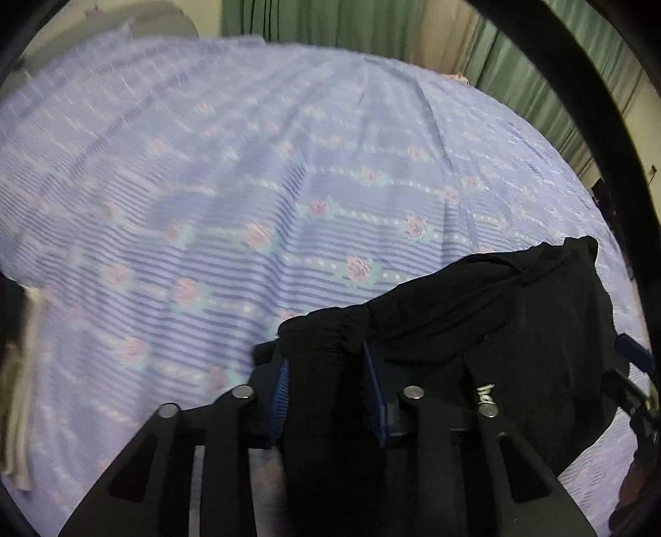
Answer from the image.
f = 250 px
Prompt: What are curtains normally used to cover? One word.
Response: Windows

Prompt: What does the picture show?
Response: Black gripper jaws are at a piece of dark clothing on a bed with a blue-purple floral cover, with green curtains behind.

Prompt: What's the camera depth reading for the pants at (475,314)?
Response: 154 mm

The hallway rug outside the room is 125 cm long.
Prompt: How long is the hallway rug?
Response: The hallway rug is 125 cm long.

Prompt: What's the distance from my viewpoint to the point at (358,257)?
Response: 195 mm

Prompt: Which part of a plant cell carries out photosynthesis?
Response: The chloroplast

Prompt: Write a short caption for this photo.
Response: A gripper handles a black garment over a floral, striped bedspread.

